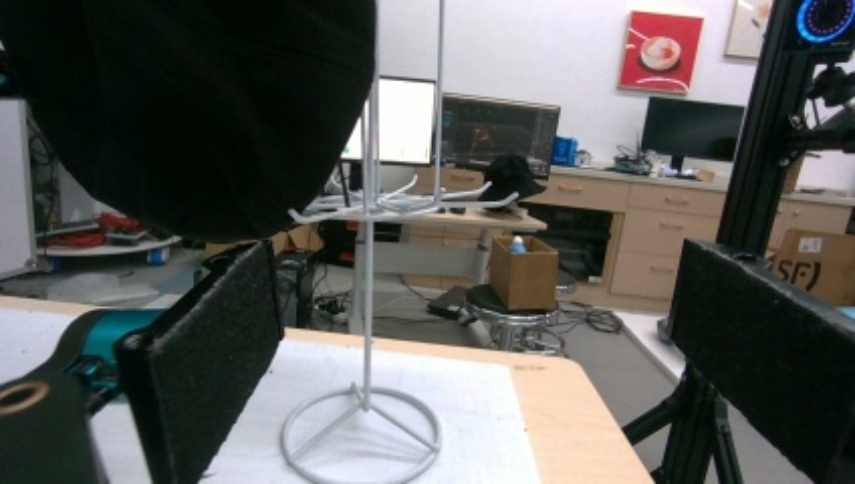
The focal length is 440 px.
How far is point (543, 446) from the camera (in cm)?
40.9
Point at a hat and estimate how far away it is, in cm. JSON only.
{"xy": [509, 176], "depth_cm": 168.9}
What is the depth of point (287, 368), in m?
0.478
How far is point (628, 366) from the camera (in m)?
2.038
